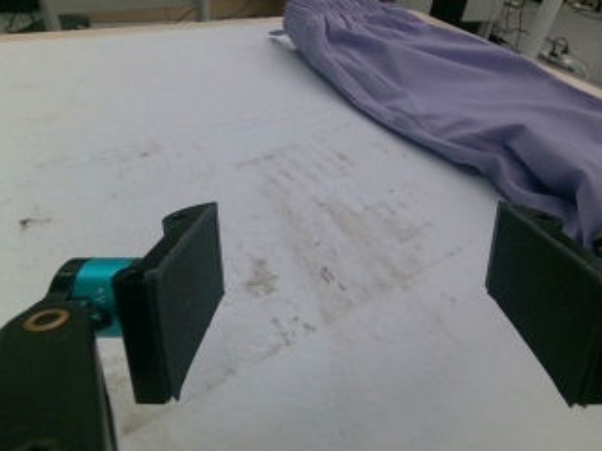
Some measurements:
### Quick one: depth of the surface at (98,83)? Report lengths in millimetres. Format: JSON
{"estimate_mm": 315}

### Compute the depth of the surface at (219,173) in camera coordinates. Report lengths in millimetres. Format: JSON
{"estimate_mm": 246}

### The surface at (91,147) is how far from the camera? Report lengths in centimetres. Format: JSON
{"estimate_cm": 25.2}

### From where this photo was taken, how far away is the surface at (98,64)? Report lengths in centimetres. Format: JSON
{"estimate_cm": 34.0}

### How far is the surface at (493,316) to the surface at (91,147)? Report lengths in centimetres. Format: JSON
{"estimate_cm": 24.3}

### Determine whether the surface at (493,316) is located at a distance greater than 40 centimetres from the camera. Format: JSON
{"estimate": false}

